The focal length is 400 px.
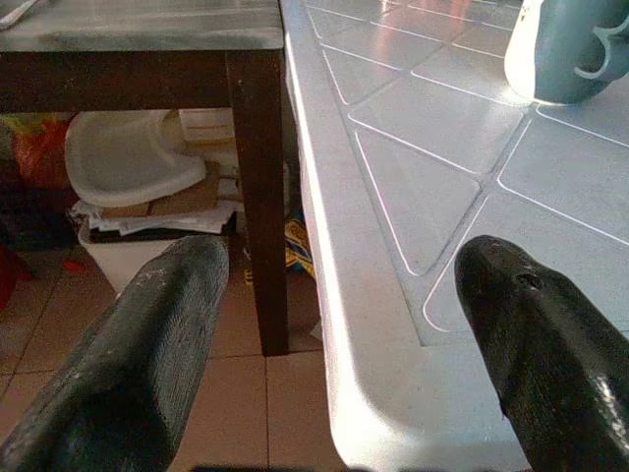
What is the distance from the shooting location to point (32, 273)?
1.043 m

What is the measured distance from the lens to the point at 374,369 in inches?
4.82

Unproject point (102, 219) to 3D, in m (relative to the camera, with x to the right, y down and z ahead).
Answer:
(-0.468, -0.034, 0.859)

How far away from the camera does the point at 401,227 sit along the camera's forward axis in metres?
0.177

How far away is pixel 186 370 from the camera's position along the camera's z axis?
2.94 inches

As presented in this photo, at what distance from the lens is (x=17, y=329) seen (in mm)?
928

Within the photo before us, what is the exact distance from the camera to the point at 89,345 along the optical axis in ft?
0.204

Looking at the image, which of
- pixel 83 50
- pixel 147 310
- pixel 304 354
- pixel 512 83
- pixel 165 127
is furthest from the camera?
pixel 165 127

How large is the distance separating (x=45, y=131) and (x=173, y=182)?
0.325 metres

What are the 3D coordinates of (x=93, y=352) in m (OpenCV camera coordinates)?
(-0.034, 0.018, 0.061)

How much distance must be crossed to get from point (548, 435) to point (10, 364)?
1111 mm

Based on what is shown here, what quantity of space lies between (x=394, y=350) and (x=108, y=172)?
95.5 cm

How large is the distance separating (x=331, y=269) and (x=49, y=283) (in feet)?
3.686

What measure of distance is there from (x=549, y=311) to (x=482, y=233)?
113 millimetres

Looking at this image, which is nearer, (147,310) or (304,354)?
(147,310)

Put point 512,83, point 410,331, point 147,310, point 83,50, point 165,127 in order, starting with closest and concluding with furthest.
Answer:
point 147,310
point 410,331
point 512,83
point 83,50
point 165,127

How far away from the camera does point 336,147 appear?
23.1 cm

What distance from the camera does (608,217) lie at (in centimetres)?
18.8

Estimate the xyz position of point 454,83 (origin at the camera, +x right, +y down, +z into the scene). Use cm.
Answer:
(10.8, -12.1, 31.3)

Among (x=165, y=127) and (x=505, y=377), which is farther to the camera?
(x=165, y=127)

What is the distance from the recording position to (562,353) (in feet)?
0.204

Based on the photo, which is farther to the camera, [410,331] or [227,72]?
[227,72]

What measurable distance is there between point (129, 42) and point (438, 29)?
12.86 inches
